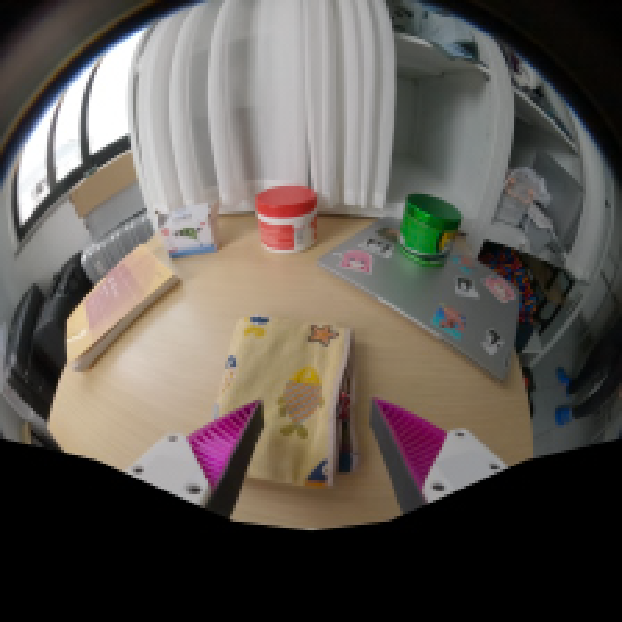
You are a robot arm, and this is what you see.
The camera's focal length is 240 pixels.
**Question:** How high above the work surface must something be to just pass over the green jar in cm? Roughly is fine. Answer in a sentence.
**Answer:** Measured up from the work surface, the highest point of the green jar is at 10 centimetres.

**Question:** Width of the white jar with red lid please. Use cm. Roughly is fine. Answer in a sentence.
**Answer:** Edge to edge, the white jar with red lid spans 9 centimetres.

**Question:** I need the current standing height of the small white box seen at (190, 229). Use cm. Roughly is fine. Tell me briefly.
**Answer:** The small white box seen at (190, 229) stands 8 centimetres high.

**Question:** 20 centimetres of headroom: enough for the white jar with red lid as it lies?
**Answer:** Yes.

